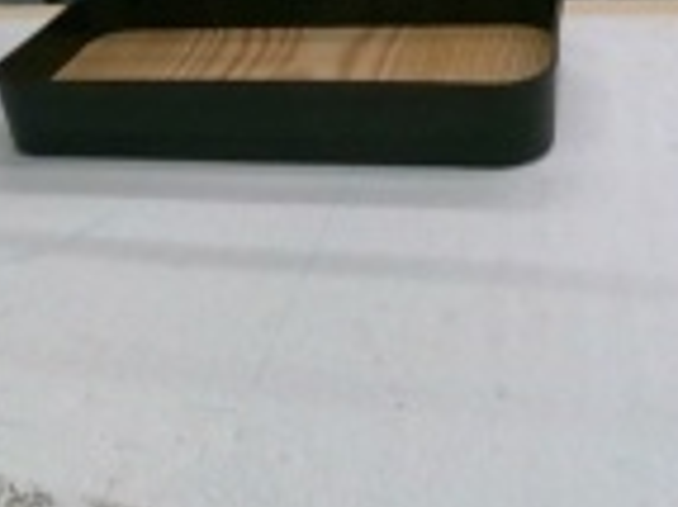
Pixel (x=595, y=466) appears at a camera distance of 9 in.
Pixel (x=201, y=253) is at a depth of 12 in.
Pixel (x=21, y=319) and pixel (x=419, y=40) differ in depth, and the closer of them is pixel (x=21, y=319).
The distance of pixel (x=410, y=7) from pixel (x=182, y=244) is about 6 in.
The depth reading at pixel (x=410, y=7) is 16 in.
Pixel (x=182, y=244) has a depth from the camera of 12 in.
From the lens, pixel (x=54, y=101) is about 14 in away.
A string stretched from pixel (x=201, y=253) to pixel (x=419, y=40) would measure 6 in.
